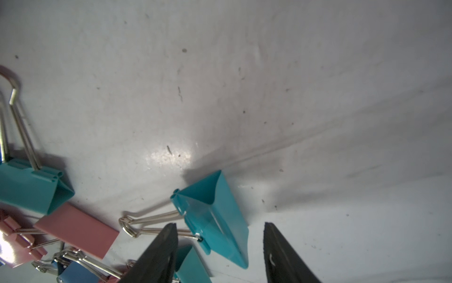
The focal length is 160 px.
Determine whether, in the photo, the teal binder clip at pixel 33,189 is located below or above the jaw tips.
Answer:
above
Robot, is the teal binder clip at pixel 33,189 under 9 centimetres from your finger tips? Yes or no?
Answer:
no
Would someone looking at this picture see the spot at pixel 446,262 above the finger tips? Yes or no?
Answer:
no
